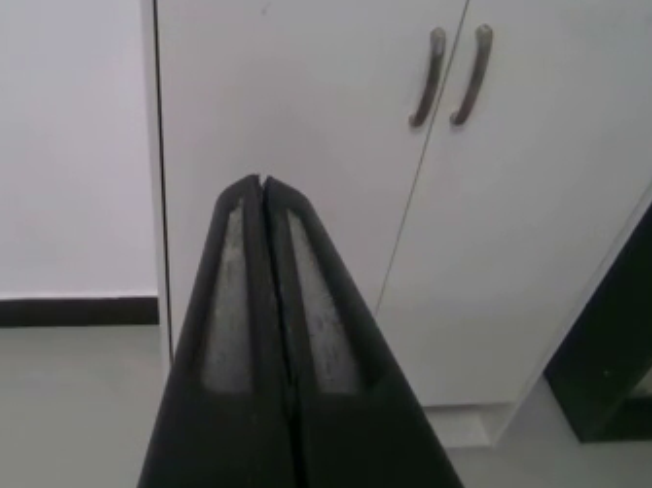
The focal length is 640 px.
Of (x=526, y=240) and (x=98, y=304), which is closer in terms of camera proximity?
(x=526, y=240)

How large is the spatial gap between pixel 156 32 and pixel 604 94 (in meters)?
0.40

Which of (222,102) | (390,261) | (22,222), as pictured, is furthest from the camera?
(22,222)

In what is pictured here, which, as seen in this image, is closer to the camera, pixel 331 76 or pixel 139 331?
pixel 331 76

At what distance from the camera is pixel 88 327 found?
109.2 cm

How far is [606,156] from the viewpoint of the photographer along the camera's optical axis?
66.4 cm

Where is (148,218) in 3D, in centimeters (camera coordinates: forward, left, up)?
(96.1, 27.6, 3.9)

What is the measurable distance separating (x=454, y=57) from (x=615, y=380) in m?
0.64

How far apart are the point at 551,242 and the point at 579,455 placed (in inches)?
21.02

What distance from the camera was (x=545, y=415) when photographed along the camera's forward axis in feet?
3.77

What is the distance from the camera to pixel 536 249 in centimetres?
74.7

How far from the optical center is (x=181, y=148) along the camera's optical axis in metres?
0.54

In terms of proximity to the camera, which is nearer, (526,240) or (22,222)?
(526,240)

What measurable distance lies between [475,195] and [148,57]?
13.99 inches

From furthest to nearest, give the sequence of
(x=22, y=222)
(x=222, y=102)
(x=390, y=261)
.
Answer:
(x=22, y=222)
(x=390, y=261)
(x=222, y=102)

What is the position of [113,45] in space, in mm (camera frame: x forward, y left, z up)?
(751, 262, 246)

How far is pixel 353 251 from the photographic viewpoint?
2.273ft

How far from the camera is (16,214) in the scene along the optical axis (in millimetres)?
908

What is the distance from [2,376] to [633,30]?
0.98 meters

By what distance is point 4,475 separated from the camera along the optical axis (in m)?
0.90

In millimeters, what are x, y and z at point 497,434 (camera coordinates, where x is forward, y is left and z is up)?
(1048, -253, -291)

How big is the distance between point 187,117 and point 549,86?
0.32 meters

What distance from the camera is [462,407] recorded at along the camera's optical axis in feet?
3.59
